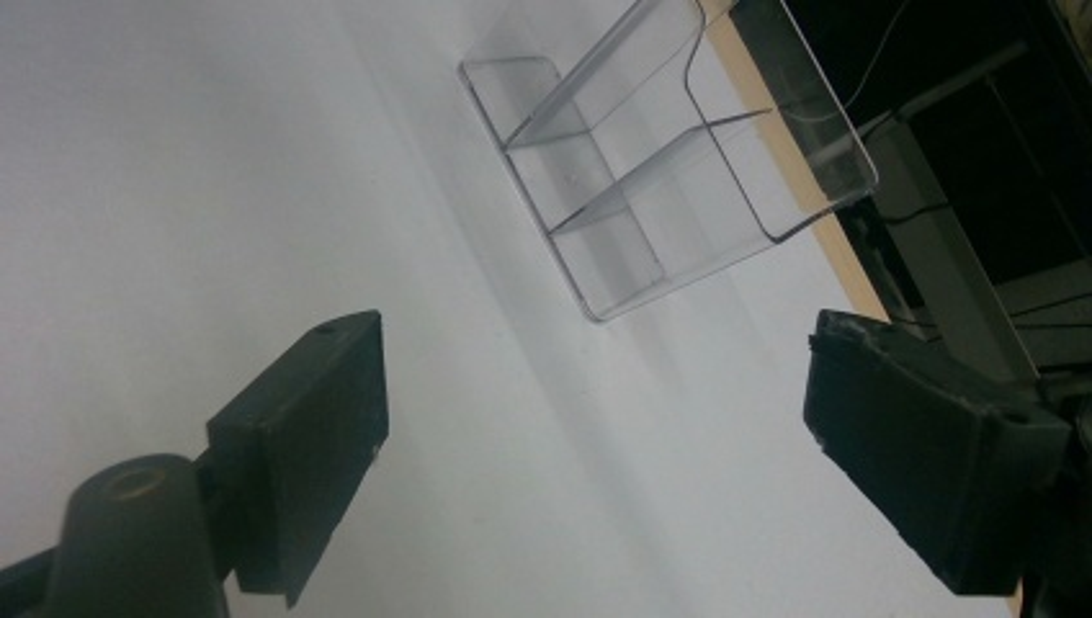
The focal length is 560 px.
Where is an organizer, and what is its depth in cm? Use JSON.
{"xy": [681, 148], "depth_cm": 17.3}
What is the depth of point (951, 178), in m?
1.25
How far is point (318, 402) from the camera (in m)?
0.07
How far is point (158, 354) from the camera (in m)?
0.14
